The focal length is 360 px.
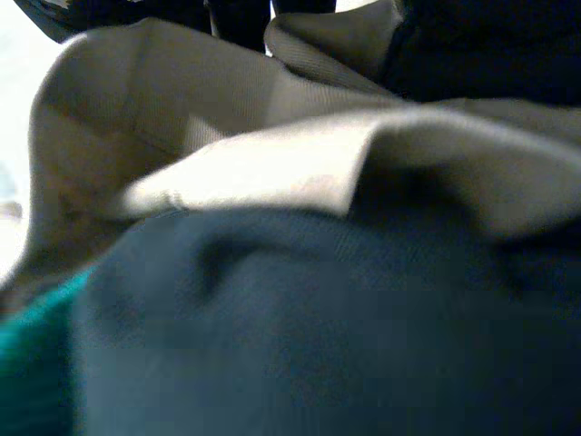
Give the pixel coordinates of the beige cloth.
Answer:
(272, 172)

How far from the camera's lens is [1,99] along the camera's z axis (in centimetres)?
40.0
